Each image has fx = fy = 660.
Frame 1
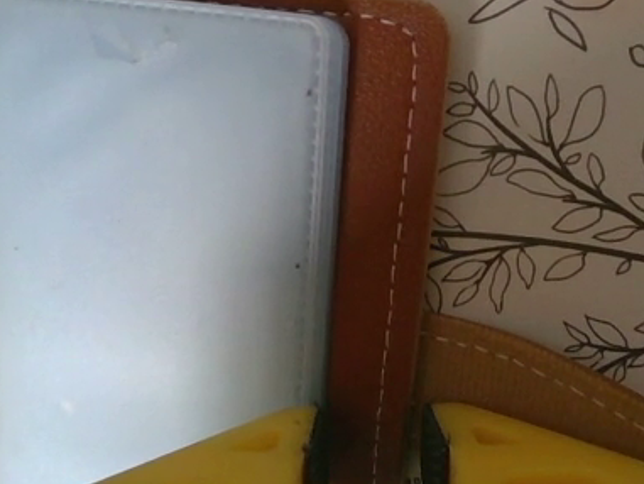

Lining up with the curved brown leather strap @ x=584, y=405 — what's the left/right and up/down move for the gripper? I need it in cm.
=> Right 2.7 centimetres; up 0.9 centimetres.
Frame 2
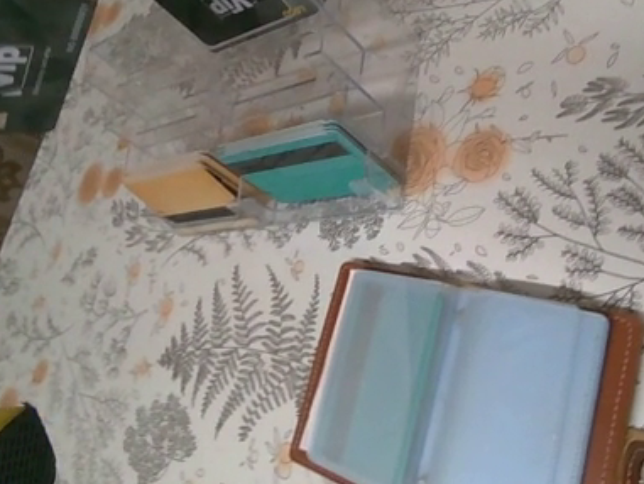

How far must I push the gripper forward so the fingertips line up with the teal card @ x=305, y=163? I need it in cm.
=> 25.1 centimetres.
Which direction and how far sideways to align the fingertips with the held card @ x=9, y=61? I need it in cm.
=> Left 14.5 centimetres.
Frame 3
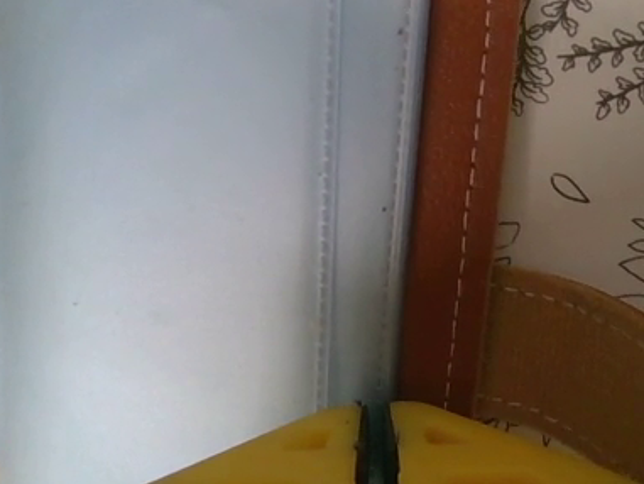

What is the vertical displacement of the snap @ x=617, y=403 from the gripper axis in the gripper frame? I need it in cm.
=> Up 0.9 centimetres.
